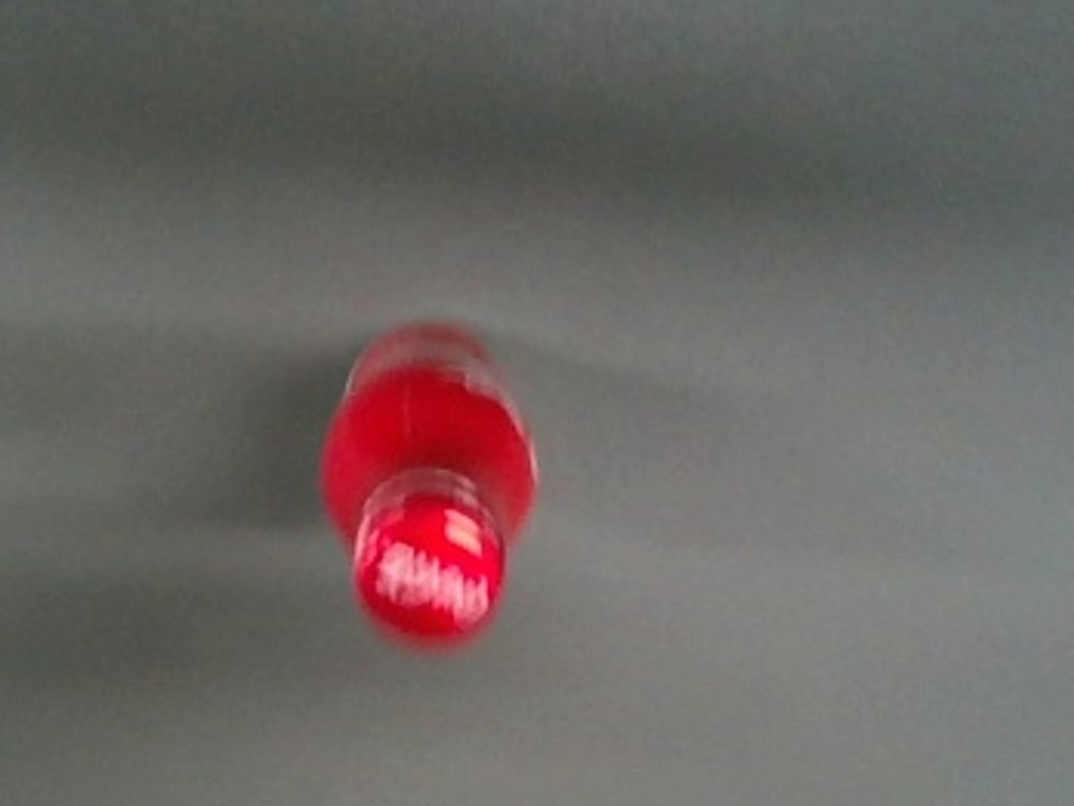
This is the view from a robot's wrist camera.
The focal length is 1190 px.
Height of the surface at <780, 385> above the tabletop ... 0.0 centimetres
